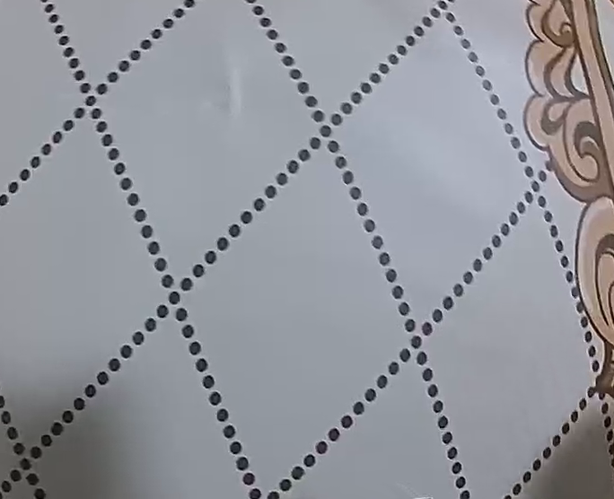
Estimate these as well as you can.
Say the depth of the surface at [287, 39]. around 15.8cm
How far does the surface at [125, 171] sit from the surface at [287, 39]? around 6.3cm
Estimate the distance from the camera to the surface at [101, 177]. around 14.6cm
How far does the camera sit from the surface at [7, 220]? around 14.0cm
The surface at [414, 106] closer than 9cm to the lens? no
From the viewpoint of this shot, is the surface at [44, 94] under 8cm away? no
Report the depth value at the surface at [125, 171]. around 14.7cm
